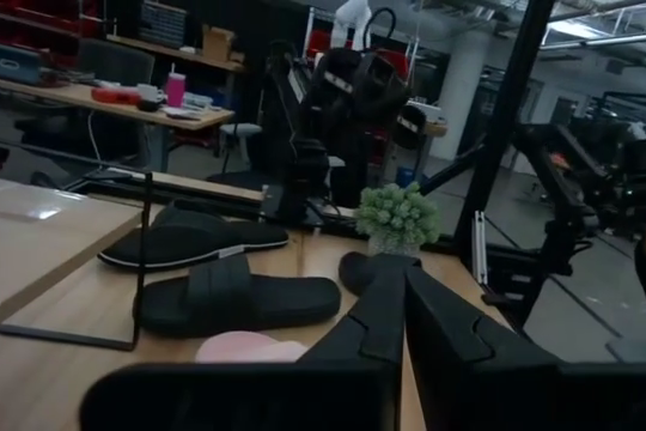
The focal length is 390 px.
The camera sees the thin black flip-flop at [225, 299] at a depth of 16.6in.
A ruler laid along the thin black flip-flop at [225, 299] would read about 9.3in.
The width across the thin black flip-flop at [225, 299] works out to 3.4in.
